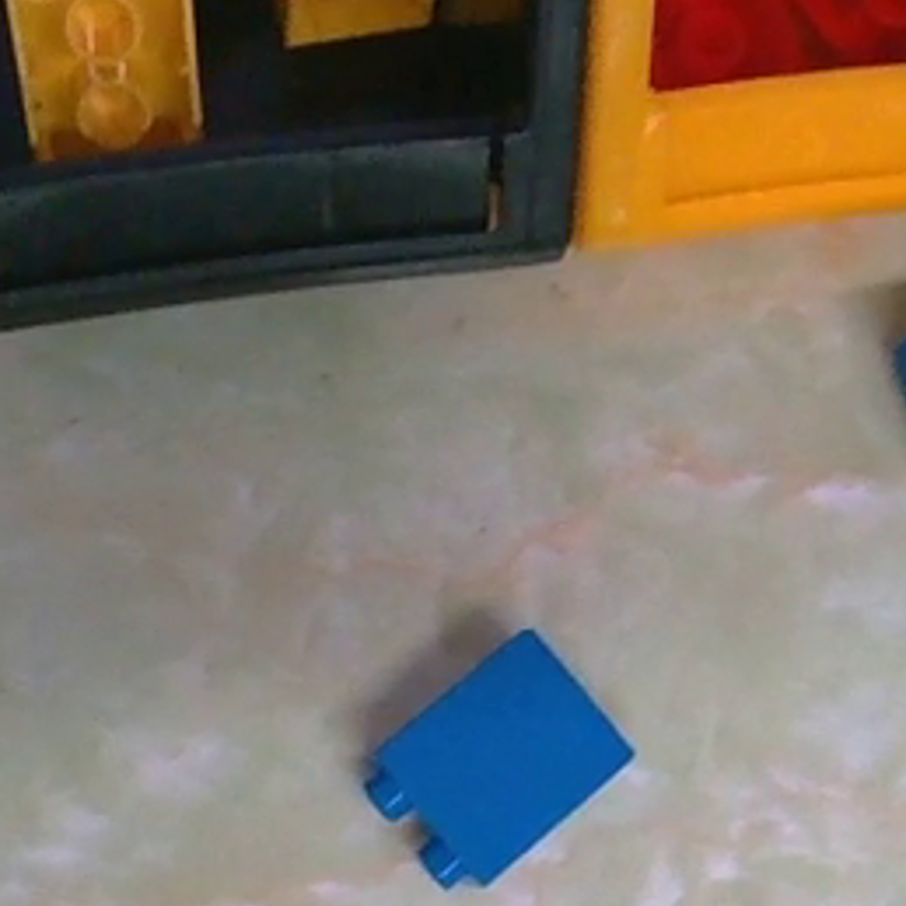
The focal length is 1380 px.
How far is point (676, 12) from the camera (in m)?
0.27
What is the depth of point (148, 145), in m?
0.26
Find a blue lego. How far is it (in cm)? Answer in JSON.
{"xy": [498, 757], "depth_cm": 25.2}
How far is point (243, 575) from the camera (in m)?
0.27
